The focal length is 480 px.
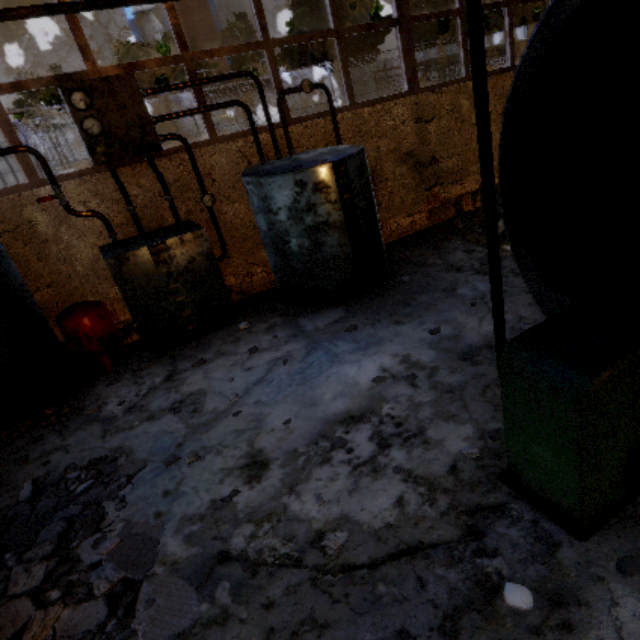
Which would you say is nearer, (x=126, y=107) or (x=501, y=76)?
(x=126, y=107)

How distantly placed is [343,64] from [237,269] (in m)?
4.08

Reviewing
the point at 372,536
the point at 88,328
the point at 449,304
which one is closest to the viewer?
the point at 372,536

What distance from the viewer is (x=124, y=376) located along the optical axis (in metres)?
7.47

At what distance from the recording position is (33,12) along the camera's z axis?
640 cm

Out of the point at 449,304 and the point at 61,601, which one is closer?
the point at 61,601

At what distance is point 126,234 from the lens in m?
8.11

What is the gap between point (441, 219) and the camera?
34.7 ft

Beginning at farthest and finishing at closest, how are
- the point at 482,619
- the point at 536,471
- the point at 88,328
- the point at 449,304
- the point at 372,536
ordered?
the point at 88,328
the point at 449,304
the point at 372,536
the point at 536,471
the point at 482,619

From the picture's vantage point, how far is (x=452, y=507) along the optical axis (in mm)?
3740

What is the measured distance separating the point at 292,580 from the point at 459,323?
395 centimetres

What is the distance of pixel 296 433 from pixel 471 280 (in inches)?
157

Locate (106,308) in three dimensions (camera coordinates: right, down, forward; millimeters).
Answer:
(-3088, -147, 7664)

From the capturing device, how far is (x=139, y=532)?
4.49m

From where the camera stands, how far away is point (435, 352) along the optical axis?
5.87 m

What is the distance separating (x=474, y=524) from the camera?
11.6 ft

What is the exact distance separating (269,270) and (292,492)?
18.0 ft

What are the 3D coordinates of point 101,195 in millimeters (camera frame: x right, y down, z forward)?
(-3184, -1840, 7828)

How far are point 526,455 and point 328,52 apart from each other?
1547 inches

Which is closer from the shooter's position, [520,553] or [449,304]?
[520,553]

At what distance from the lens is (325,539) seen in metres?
3.80

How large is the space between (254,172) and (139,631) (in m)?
6.06

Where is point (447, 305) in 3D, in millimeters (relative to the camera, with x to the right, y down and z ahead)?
(1897, -204, 6912)
